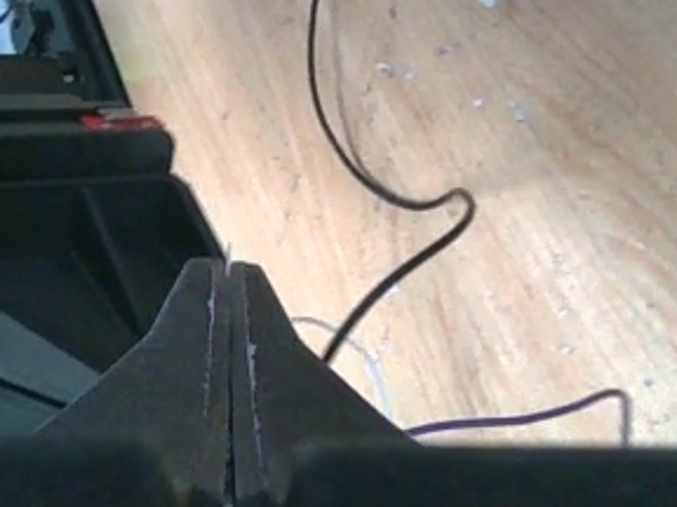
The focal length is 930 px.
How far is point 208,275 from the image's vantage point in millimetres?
134

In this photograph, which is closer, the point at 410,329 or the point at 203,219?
the point at 203,219

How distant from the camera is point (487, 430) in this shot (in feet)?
1.031

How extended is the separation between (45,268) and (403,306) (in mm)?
175

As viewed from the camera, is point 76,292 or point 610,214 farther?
point 610,214

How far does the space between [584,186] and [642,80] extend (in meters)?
0.036

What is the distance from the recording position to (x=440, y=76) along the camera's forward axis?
0.321 meters

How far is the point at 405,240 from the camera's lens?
338mm

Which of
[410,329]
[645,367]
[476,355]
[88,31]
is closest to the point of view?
[645,367]

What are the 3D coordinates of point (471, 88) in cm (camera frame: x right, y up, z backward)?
(4.4, 5.6, -31.0)

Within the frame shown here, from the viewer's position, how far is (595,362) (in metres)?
0.281

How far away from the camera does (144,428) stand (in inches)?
3.21

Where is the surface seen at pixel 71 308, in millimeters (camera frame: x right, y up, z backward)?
(-53, -11, -180)

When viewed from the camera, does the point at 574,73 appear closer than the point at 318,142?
Yes

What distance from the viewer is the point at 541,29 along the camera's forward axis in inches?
11.31

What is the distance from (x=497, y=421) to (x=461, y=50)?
12.3 cm

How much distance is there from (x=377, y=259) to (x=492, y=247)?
0.181 feet

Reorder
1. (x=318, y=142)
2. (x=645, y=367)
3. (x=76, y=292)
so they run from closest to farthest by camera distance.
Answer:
(x=76, y=292)
(x=645, y=367)
(x=318, y=142)

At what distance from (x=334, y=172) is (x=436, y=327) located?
0.251 feet

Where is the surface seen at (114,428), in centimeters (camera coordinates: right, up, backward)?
(-2.0, -1.5, -8.1)

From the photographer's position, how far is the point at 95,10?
1.711 feet

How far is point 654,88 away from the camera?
0.856 feet

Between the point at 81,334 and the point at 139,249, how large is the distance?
34 millimetres
